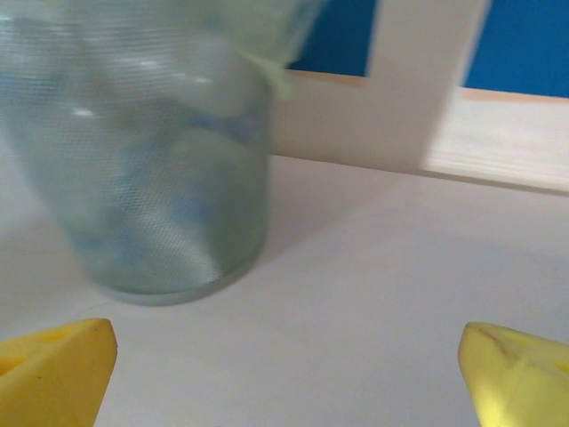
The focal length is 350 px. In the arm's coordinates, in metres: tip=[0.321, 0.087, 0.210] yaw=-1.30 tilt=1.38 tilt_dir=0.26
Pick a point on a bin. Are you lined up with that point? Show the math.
Bin: pixel (152, 178)
Going straight down, the gripper lands: below the picture
Gap right in the picture: about -0.104 m
Gap up in the picture: about 0.179 m
Picture right, in the arm's axes = (cos(yaw), sin(yaw)) = (cos(-1.30), sin(-1.30)) = (0.267, -0.964)
Picture up, in the arm's axes = (-sin(yaw), cos(yaw)) = (0.964, 0.267)
Move = gap right * picture right + gap up * picture up = -0.104 * (0.267, -0.964) + 0.179 * (0.964, 0.267) = (0.145, 0.148) m
New position = tip + move = (0.321, 0.087) + (0.145, 0.148) = (0.466, 0.235) m
Distance to move = sqrt(0.145^2 + 0.148^2) = 0.207 m
Lined up (within 0.02 m)? 0.207 >= 0.02, so no
